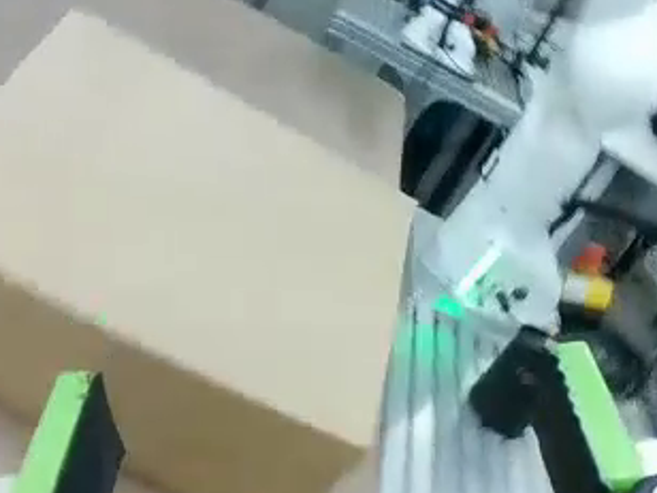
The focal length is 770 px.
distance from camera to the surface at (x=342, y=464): 35 cm.
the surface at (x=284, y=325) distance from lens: 38 cm.
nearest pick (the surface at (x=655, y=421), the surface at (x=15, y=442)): The surface at (x=15, y=442).
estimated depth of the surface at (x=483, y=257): 96 cm.
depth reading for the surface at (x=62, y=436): 12 cm.
